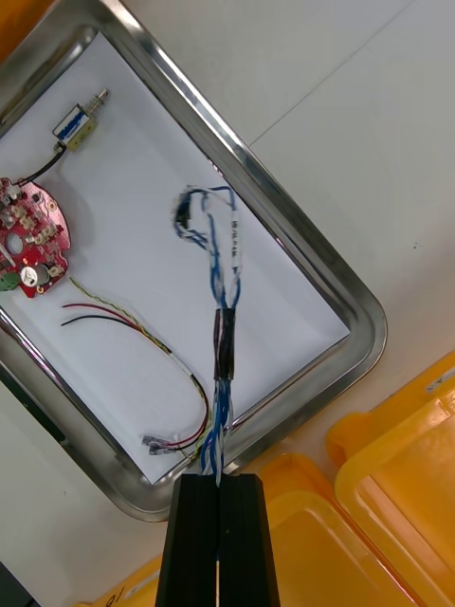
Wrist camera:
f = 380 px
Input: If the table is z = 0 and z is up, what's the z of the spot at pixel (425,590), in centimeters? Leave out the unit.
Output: 6.7
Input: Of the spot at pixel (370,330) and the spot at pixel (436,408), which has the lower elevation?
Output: spot at pixel (370,330)
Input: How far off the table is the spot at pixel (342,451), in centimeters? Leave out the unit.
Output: 1.6
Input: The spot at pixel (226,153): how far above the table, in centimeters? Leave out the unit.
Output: 2.2
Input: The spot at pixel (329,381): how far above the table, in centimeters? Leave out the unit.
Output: 3.0
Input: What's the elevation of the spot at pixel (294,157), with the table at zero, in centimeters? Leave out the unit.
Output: 0.0
